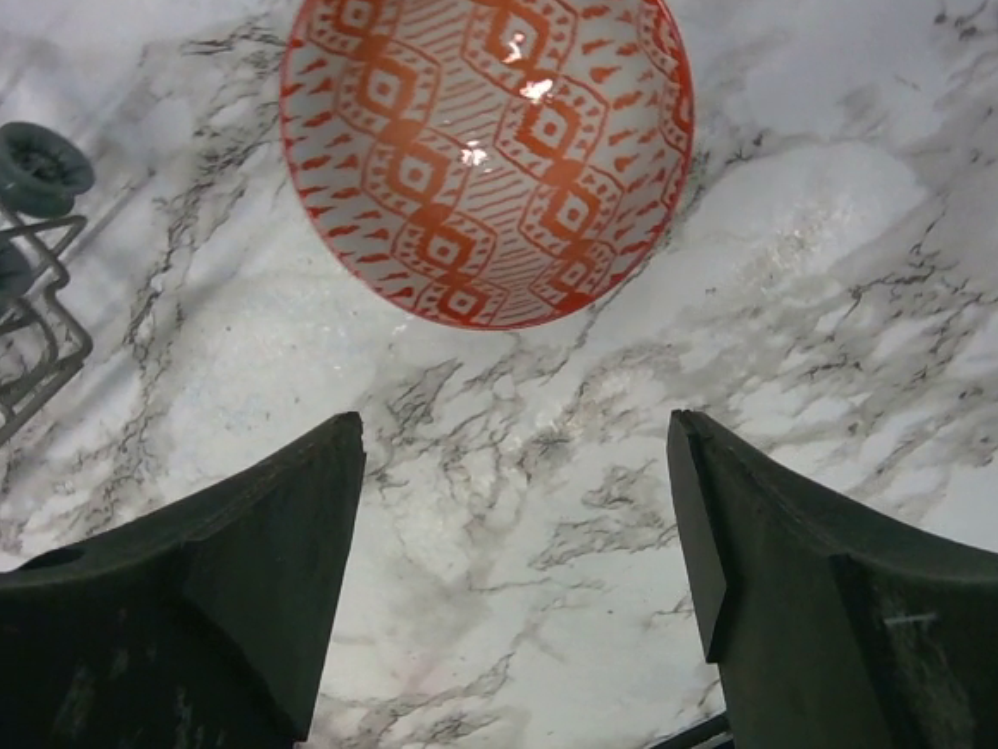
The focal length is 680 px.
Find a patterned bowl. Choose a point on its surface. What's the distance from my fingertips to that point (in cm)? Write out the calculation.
Where the fingertips would meet: at (519, 429), depth ≈ 14.9 cm
Patterned bowl: at (489, 86), depth ≈ 22.9 cm
Forward = object depth - fingertip depth = 22.9 - 14.9 = 8.0 cm
Right of the fingertips ≈ -1.3 cm
Down from the fingertips ≈ -10.6 cm
Total distance = √(forward² + right² + down²) = √(8.0² + (-1.3)² + (-10.6)²) = 13.3 cm
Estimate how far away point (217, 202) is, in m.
0.264
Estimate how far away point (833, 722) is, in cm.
7.1
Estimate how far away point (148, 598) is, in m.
0.070
